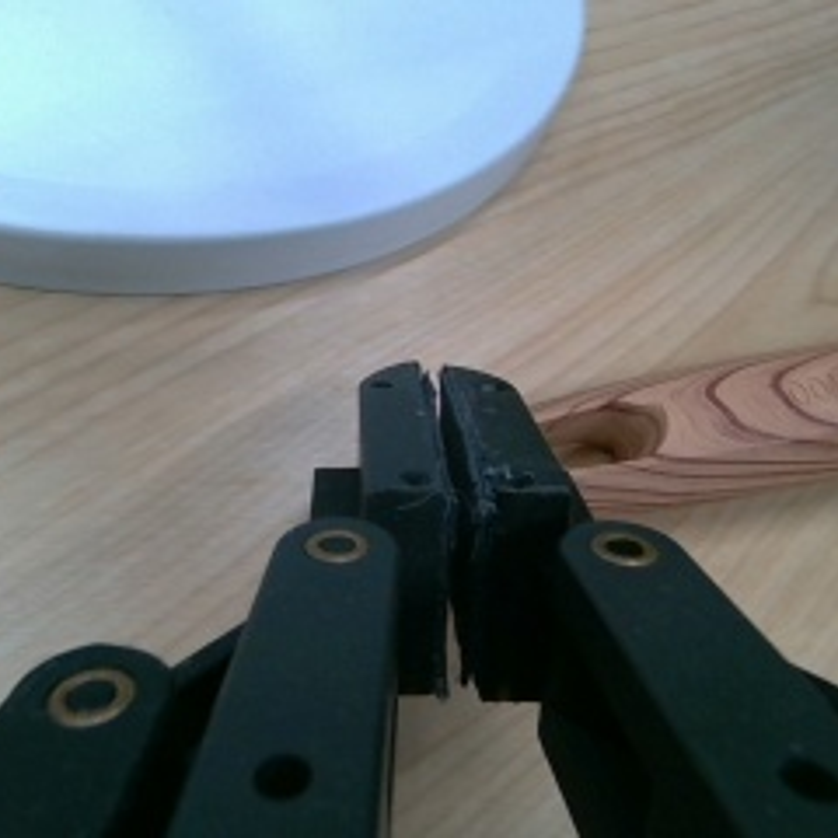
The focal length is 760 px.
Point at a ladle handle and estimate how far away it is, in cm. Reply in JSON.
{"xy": [822, 410], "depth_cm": 11.5}
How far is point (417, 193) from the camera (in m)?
0.13
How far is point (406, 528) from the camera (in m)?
0.07
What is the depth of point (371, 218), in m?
0.12
